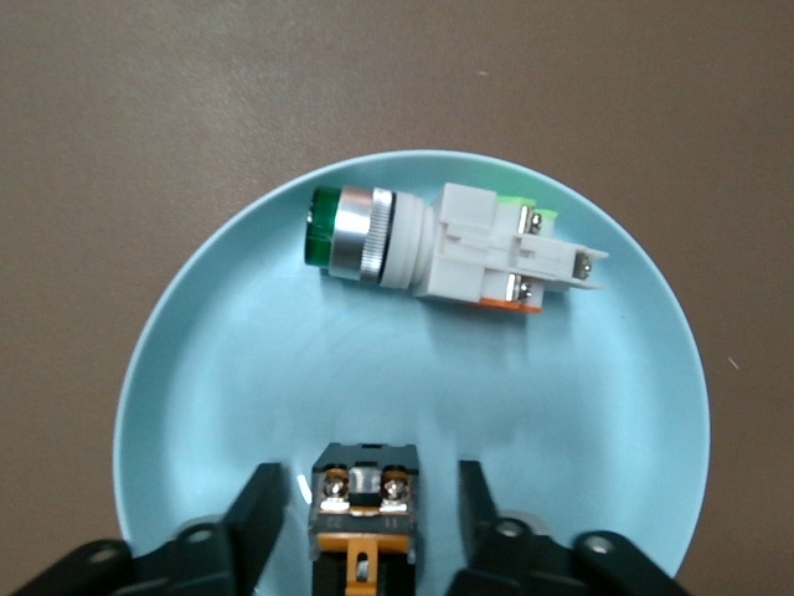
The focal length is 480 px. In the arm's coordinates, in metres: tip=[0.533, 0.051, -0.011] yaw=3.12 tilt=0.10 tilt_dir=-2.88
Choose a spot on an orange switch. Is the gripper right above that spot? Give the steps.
Orange switch: at (362, 515)
Going straight down, the gripper lands at: (371, 485)
Gap right in the image ≈ -0.003 m
Gap up in the image ≈ 0.007 m (as if seen from straight overhead; perspective puts the point's pixel below the landing spot)
Image right, in the arm's axes = (cos(yaw), sin(yaw)) = (cos(3.12), sin(3.12)) = (-1.000, 0.022)
Image up, in the arm's axes = (-sin(yaw), cos(yaw)) = (-0.022, -1.000)
Move = gap right * image right + gap up * image up = -0.003 * (-1.000, 0.022) + 0.007 * (-0.022, -1.000) = (0.003, -0.007) m
Goal = tip + move = (0.533, 0.051) + (0.003, -0.007) = (0.536, 0.044) m
Length of the move = sqrt(0.003^2 + (-0.007)^2) = 0.008 m
Lined up (within 0.02 m)? 0.008 < 0.02, so yes
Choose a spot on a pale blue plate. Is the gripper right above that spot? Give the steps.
Pale blue plate: at (223, 322)
Going straight down, the gripper lands at: (371, 485)
Gap right in the image ≈ -0.045 m
Gap up in the image ≈ 0.057 m
Image right, in the arm's axes = (cos(yaw), sin(yaw)) = (cos(3.12), sin(3.12)) = (-1.000, 0.022)
Image up, in the arm's axes = (-sin(yaw), cos(yaw)) = (-0.022, -1.000)
Move = gap right * image right + gap up * image up = -0.045 * (-1.000, 0.022) + 0.057 * (-0.022, -1.000) = (0.044, -0.058) m
Goal = tip + move = (0.533, 0.051) + (0.044, -0.058) = (0.577, -0.007) m
Length of the move = sqrt(0.044^2 + (-0.058)^2) = 0.073 m
Lined up (within 0.02 m)? 0.073 >= 0.02, so no
